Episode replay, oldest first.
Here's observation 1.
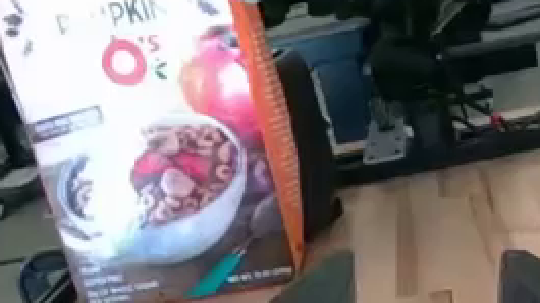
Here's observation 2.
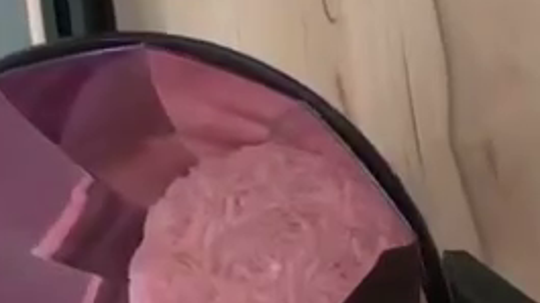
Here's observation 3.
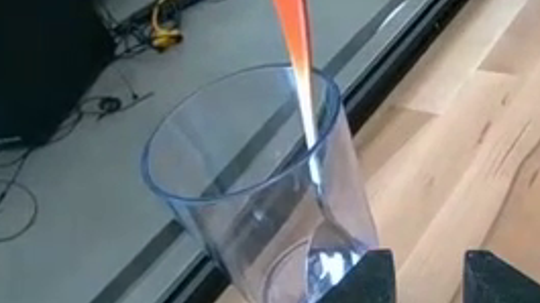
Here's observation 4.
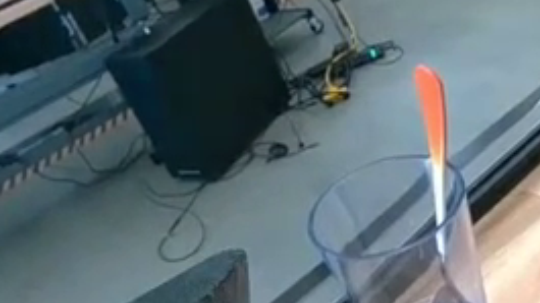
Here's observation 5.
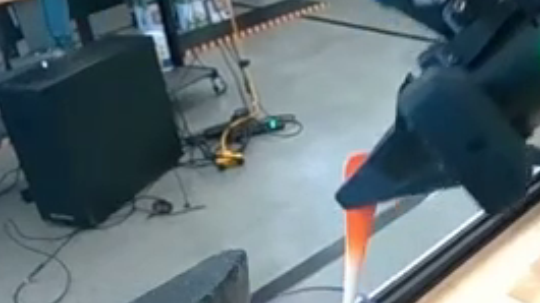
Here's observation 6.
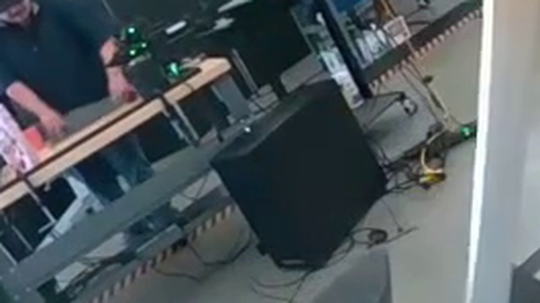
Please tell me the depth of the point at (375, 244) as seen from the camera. 2554mm.
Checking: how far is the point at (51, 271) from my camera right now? 2898mm.
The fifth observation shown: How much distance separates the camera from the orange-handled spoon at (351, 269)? 369mm.
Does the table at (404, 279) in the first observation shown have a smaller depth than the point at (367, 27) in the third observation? Yep.
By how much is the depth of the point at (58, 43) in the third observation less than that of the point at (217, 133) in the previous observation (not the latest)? 609mm.
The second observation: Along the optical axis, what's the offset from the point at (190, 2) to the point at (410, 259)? -173mm.
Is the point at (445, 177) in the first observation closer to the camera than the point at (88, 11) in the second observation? Nope.
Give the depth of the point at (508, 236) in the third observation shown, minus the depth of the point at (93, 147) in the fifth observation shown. -2158mm.
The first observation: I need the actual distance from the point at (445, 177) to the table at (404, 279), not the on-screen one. 221mm.
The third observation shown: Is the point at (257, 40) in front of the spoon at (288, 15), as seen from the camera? Nope.
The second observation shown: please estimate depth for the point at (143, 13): 280mm.
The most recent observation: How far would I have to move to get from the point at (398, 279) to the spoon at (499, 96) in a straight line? 2264mm.
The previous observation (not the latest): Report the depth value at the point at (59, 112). 2376mm.
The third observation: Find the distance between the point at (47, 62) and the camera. 2461mm.
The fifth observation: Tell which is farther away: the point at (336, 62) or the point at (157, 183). The point at (336, 62).
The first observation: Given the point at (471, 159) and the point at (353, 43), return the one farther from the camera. The point at (353, 43).
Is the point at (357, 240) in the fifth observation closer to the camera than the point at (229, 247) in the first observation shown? Yep.
